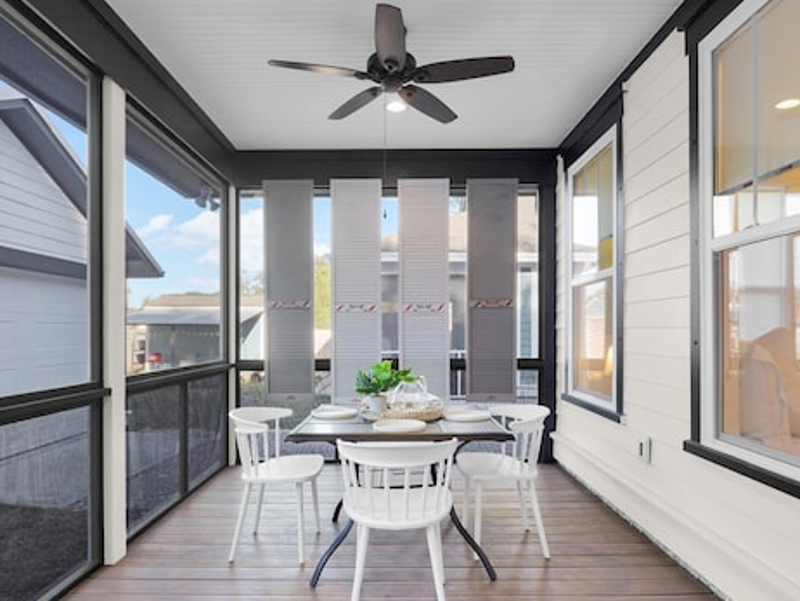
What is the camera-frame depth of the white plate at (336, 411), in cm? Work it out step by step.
Edge pixels: (311, 411), (357, 414)
Actual span across the line of sight ≈ 27.5 cm
Span in the image = √((357 − 311)² + (414 − 411)²) = 46 px
Focal length ≈ 520 px
Distance = focal length × actual span ÷ span in the image = 520 × 27.5 ÷ 46 = 310.9 cm
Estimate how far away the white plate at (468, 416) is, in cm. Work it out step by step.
Edge pixels: (444, 415), (491, 415)
Actual span across the line of sight ≈ 27.1 cm
Span in the image = 491 − 444 = 47 px
Distance = focal length × actual span ÷ span in the image = 520 × 27.1 ÷ 47 = 299.8 cm
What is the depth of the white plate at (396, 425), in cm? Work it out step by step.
Edge pixels: (372, 426), (426, 426)
Actual span across the line of sight ≈ 28.6 cm
Span in the image = 426 − 372 = 54 px
Distance = focal length × actual span ÷ span in the image = 520 × 28.6 ÷ 54 = 275.4 cm
